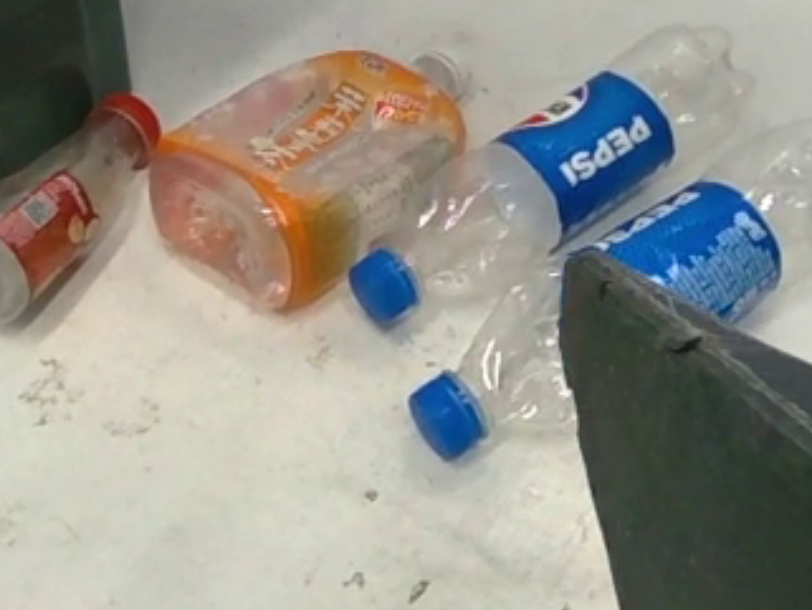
> To get the red cap near column 122, row 105 more centred, should the arm rotate the camera a bit right?
[1] yes
[2] no
[2] no
> Does the red cap near column 122, row 105 come after or before the image centre in a right-to-left scan?
[1] after
[2] before
[1] after
